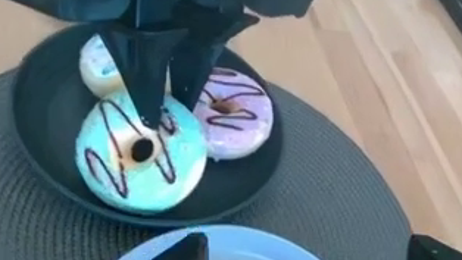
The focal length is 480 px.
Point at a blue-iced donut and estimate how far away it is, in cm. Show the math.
Position in the image: (140, 163)
Opposite edges: (77, 144), (205, 161)
Apparent size = sqrt((205 - 77)^2 + (161 - 144)^2) = 129 px
Physical size: about 7.9 cm
Depth = focal length * physical size / apparent size = 480 * 7.9 / 129 = 29.4 cm
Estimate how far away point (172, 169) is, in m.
0.30
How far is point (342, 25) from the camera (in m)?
0.56
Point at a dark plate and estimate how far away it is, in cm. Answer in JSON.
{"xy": [52, 97], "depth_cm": 33.9}
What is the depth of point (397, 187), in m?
0.43
